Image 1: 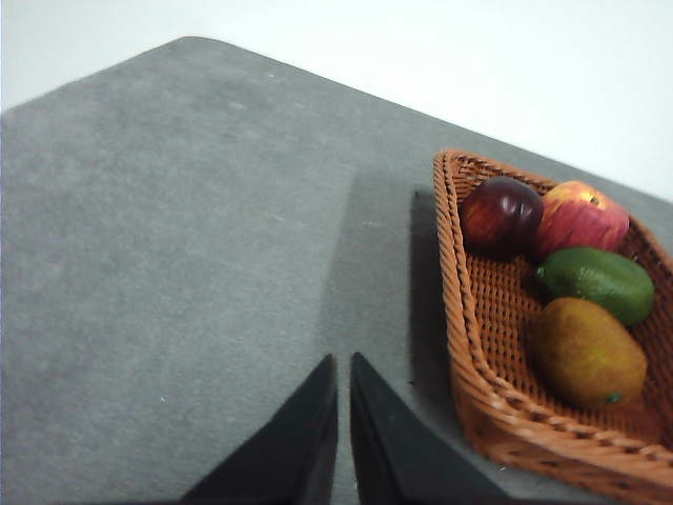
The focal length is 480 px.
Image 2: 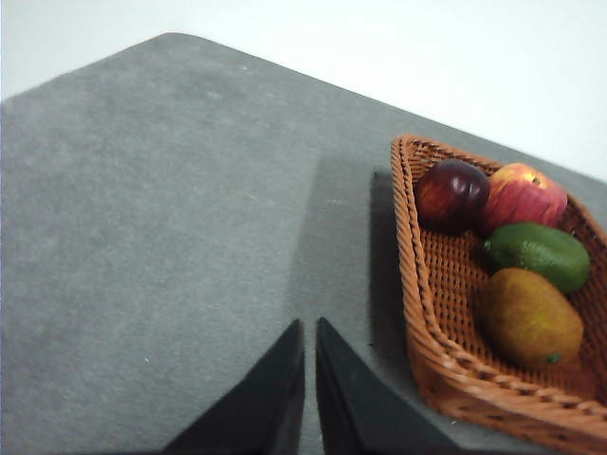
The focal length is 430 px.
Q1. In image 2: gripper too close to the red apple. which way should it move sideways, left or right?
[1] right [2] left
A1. 2

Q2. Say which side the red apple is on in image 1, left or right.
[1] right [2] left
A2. 1

